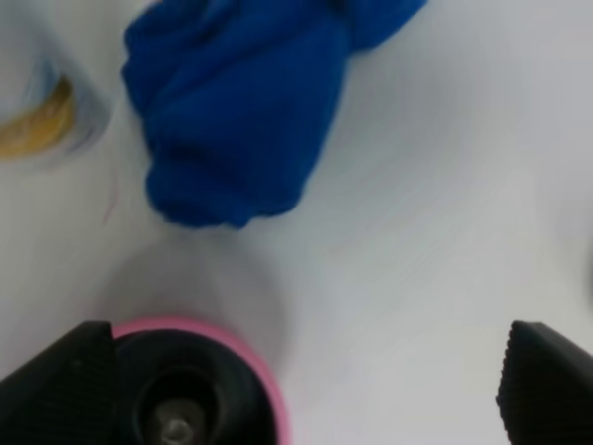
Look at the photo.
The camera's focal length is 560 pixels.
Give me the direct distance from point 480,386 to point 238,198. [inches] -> 5.6 inches
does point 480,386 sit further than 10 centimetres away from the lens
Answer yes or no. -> yes
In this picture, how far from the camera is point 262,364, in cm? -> 23.4 centimetres
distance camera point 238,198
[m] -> 0.200 metres
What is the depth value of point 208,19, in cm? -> 20.4 centimetres
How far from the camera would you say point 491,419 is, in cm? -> 11.5 centimetres
